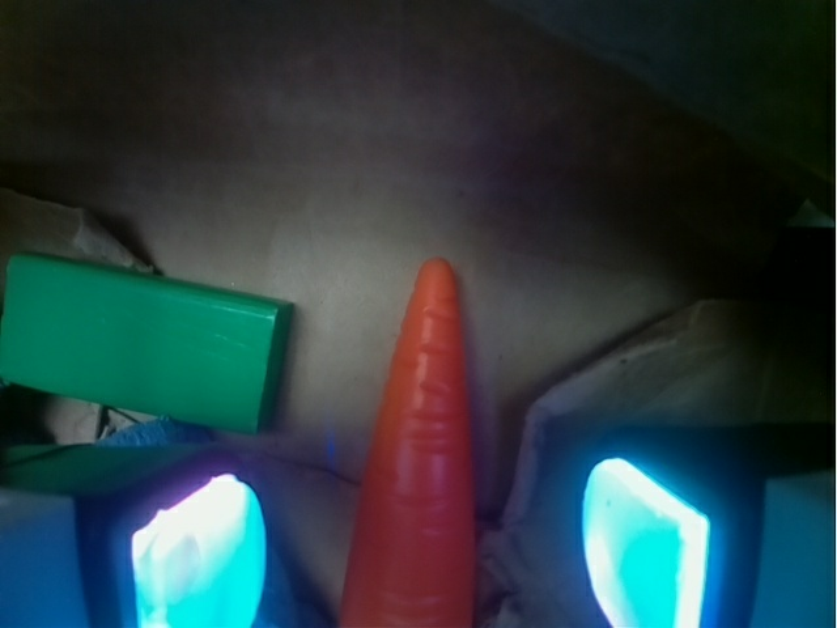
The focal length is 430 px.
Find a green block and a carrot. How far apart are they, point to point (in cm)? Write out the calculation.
Green block: pixel (102, 334), depth ≈ 9.8 cm
Carrot: pixel (411, 556), depth ≈ 8.3 cm
Difference across the image ≈ 8.4 cm
Depth difference = 9.8 − 8.3 = 1.5 cm
Distance = √(difference across the image² + depth difference²) = √(8.4² + 1.5²) = 8.5 cm
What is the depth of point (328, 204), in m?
0.105
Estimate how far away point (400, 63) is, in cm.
10.2
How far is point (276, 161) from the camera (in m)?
0.105
